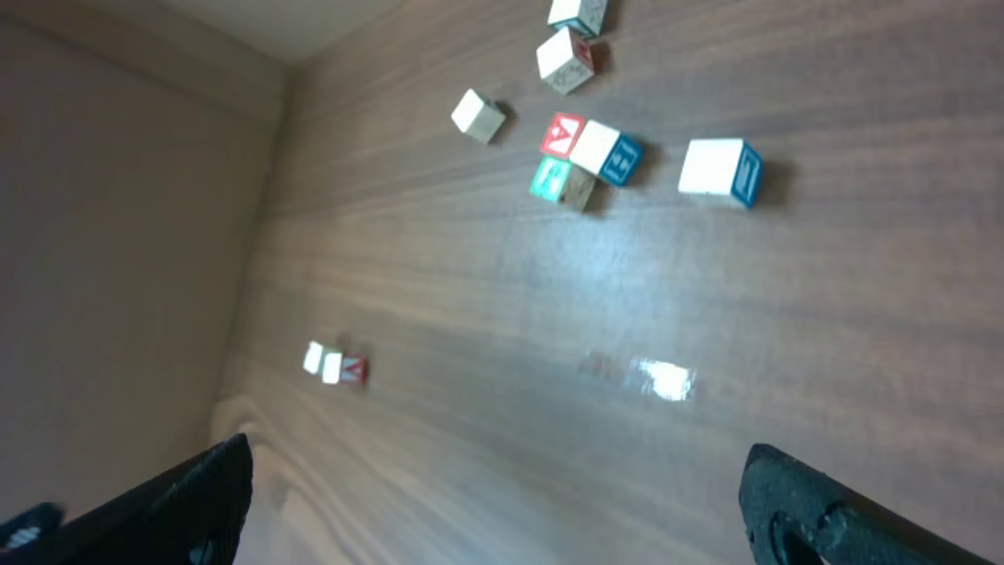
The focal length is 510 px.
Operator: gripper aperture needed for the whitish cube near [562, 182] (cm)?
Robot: Approx. 2.7 centimeters
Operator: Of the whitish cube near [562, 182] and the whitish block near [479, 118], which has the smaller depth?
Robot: The whitish cube
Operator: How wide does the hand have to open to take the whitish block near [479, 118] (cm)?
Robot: Approx. 4.0 centimeters
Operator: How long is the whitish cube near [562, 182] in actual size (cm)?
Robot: Approx. 4.2 centimeters
